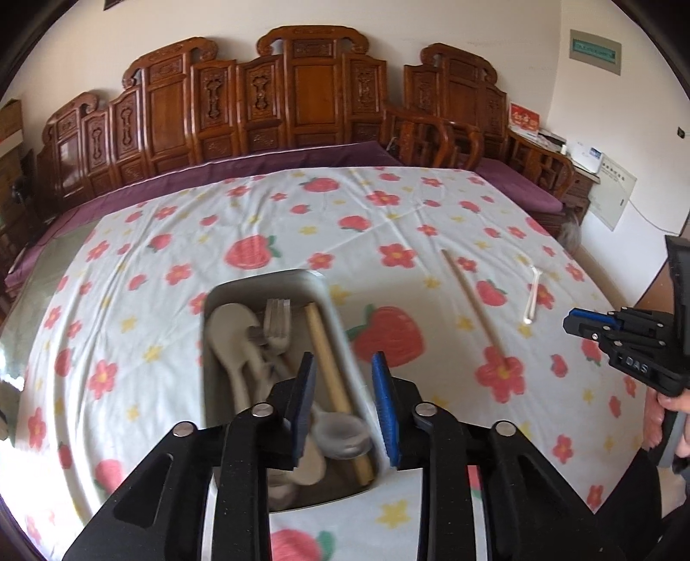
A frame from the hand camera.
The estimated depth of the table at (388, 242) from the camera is 39.6 centimetres.
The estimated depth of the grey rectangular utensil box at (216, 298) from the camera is 24.3 centimetres.
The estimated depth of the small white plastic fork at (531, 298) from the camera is 32.8 centimetres.
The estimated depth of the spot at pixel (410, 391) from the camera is 9.1 centimetres.
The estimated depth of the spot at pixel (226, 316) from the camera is 24.6 centimetres.
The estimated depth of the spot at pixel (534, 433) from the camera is 19.6 centimetres.
